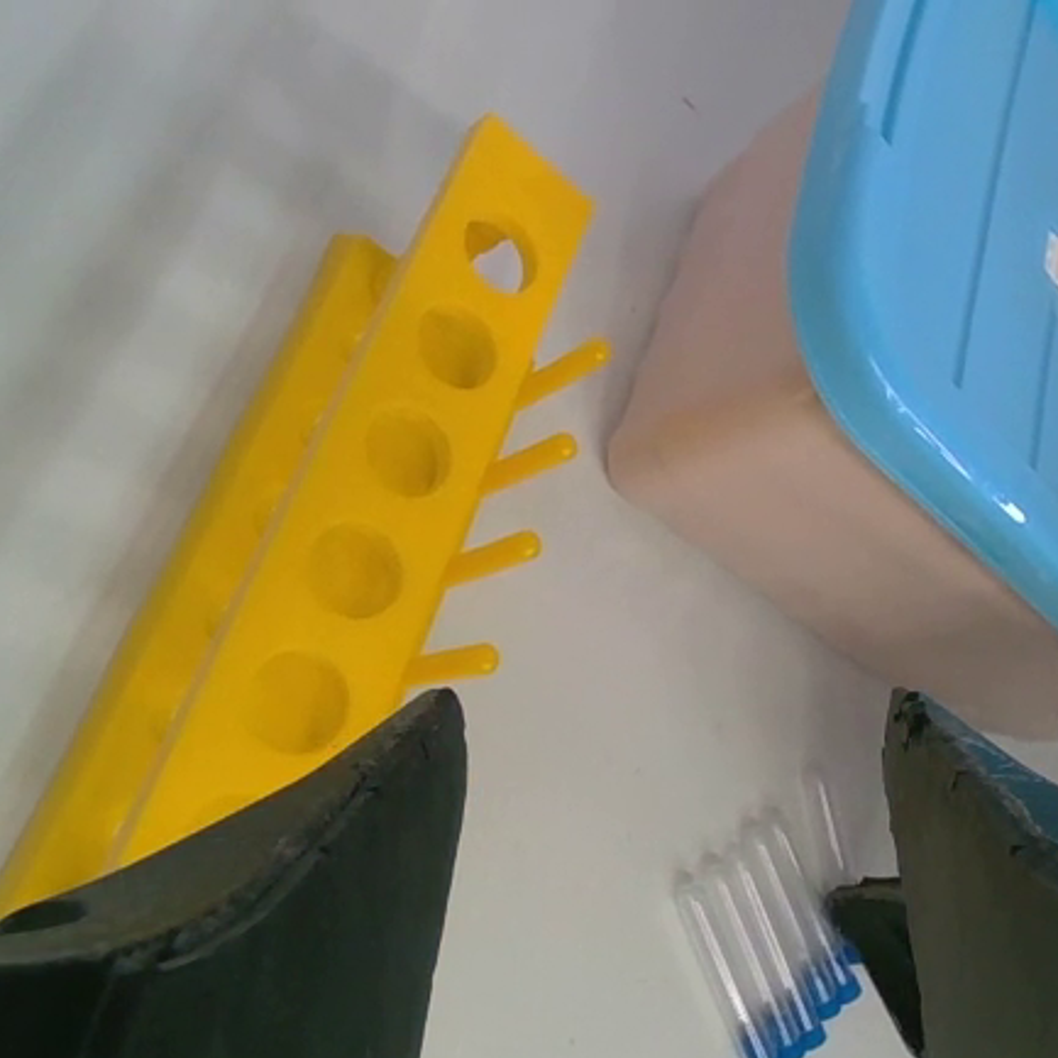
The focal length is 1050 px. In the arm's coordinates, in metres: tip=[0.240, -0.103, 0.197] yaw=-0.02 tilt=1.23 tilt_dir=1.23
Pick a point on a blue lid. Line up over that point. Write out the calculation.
Blue lid: at (1056, 355)
Where the gripper would land: (211, 776)
Error right in the picture: about 0.208 m
Error up in the picture: about 0.138 m
Picture right, in the arm's axes = (cos(yaw), sin(yaw)) = (cos(-0.02), sin(-0.02)) = (1.000, -0.020)
Picture up, in the arm's axes = (-sin(yaw), cos(yaw)) = (0.020, 1.000)
Move = error right * picture right + error up * picture up = 0.208 * (1.000, -0.020) + 0.138 * (0.020, 1.000) = (0.211, 0.134) m
Goal = tip + move = (0.240, -0.103) + (0.211, 0.134) = (0.451, 0.031) m
Length of the move = sqrt(0.211^2 + 0.134^2) = 0.250 m
Lined up before the move (within 0.02 m)? 0.250 >= 0.02, so no
